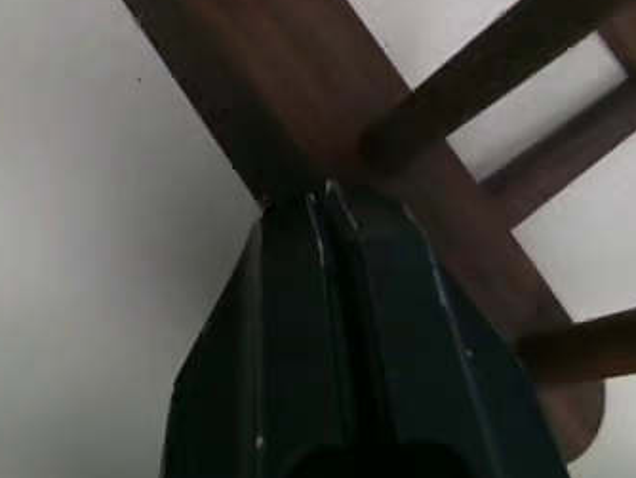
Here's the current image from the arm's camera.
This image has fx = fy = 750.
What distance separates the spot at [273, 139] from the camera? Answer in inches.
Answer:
4.3in
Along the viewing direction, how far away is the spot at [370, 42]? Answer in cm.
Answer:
11.6cm
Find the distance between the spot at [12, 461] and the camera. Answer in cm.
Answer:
9.3cm
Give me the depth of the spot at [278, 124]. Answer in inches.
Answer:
4.3in
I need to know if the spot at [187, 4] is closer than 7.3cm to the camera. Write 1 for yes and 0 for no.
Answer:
0
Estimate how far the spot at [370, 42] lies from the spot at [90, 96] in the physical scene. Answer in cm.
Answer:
4.3cm
